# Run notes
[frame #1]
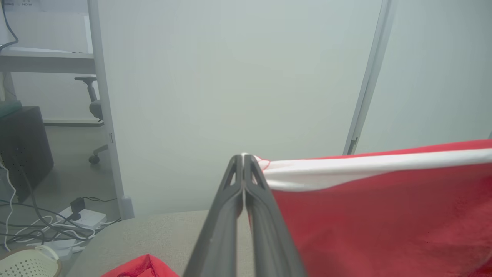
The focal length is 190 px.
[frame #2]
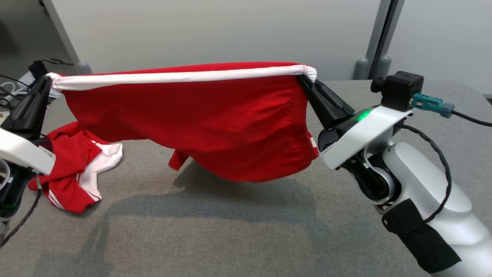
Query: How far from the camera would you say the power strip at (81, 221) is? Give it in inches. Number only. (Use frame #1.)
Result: 34.8
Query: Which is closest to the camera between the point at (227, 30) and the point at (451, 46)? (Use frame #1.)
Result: point at (227, 30)
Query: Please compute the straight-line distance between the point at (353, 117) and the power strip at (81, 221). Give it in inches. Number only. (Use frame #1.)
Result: 52.9
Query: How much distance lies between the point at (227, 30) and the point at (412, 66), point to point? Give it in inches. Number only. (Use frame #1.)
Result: 29.6
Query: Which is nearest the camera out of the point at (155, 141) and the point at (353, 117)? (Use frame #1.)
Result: point at (155, 141)
